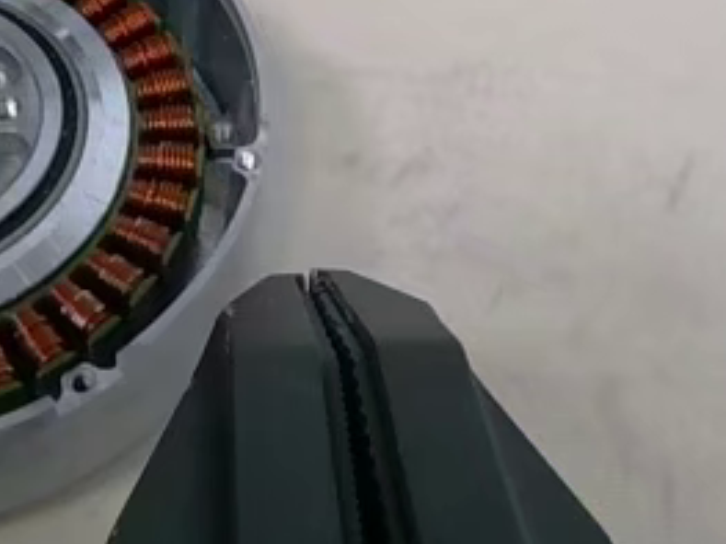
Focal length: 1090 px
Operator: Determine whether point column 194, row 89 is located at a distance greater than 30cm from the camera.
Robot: No.
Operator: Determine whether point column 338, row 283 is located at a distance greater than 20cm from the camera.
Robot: No.
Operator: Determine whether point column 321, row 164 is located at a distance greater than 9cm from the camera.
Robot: Yes.
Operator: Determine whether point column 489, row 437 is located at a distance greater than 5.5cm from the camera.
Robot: Yes.
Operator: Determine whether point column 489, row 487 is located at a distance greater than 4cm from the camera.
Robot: Yes.
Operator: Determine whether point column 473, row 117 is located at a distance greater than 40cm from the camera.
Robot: No.
